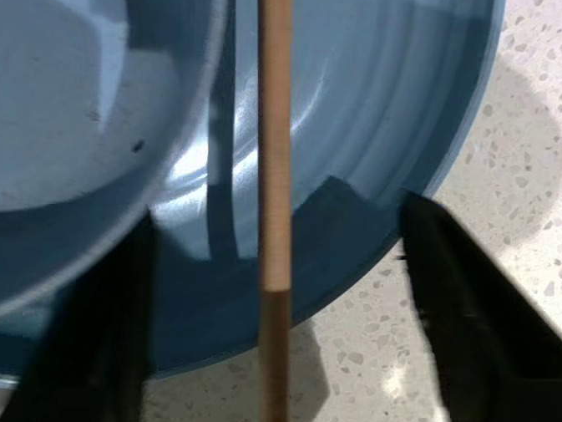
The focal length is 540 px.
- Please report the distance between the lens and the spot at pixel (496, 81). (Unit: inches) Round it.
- Maybe 7 inches.
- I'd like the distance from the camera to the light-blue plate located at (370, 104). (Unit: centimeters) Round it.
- The depth is 15 centimeters.
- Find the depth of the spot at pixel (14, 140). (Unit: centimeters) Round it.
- Close to 14 centimeters.
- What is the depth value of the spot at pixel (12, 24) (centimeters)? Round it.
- The depth is 13 centimeters.
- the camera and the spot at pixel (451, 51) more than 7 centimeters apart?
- Yes
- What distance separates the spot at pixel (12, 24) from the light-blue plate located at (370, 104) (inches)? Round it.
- About 4 inches.
